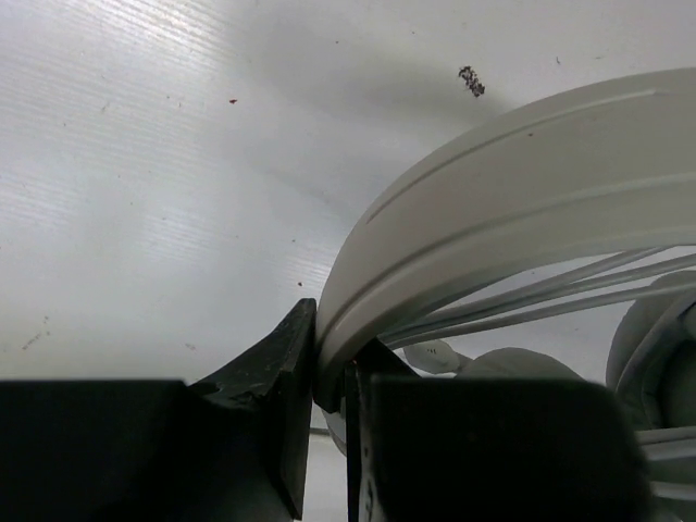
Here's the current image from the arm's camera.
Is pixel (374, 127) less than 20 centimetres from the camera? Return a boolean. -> False
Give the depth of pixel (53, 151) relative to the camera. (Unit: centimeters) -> Roughly 30.0 centimetres.
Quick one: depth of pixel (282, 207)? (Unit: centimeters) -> Roughly 35.5 centimetres.
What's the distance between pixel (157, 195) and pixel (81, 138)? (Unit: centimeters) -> Roughly 6.2 centimetres.
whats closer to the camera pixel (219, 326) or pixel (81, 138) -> Pixel (81, 138).
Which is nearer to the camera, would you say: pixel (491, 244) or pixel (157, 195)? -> Pixel (491, 244).
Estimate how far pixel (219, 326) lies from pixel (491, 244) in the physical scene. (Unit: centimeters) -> Roughly 35.7 centimetres.
